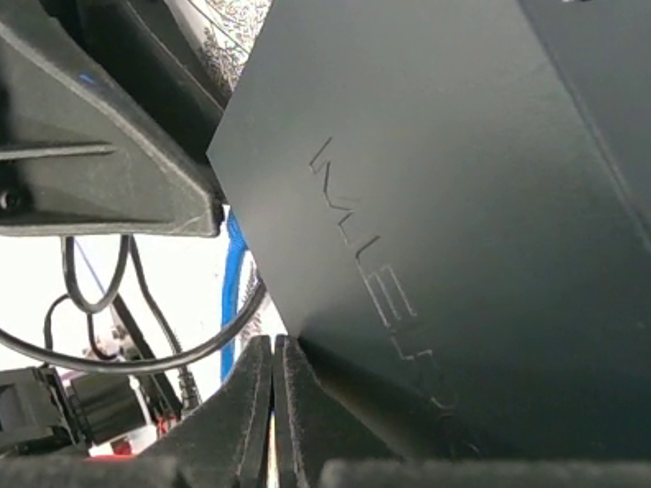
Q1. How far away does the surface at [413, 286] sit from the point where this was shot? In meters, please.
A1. approx. 0.10 meters

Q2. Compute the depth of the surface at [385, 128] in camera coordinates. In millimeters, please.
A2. approx. 91 millimeters

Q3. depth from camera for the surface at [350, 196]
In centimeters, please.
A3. approx. 10 centimeters

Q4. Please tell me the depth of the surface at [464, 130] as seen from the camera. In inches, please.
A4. approx. 3 inches

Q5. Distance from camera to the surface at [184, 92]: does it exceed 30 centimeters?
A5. no

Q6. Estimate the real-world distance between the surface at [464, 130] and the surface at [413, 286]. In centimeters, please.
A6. approx. 3 centimeters

